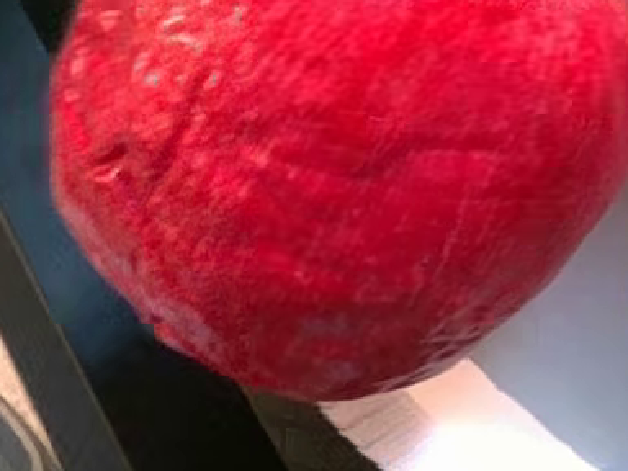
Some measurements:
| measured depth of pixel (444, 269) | 13 centimetres. |
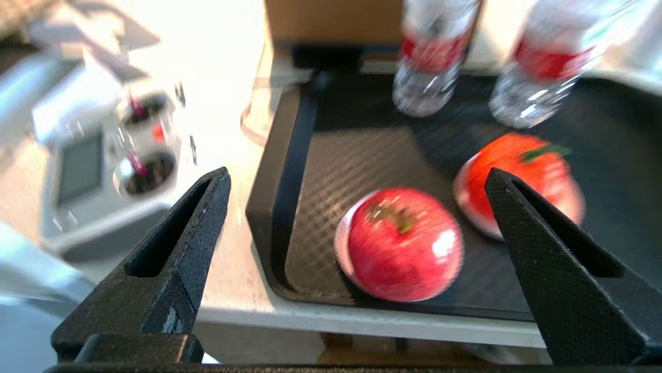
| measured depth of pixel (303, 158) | 36 centimetres. |
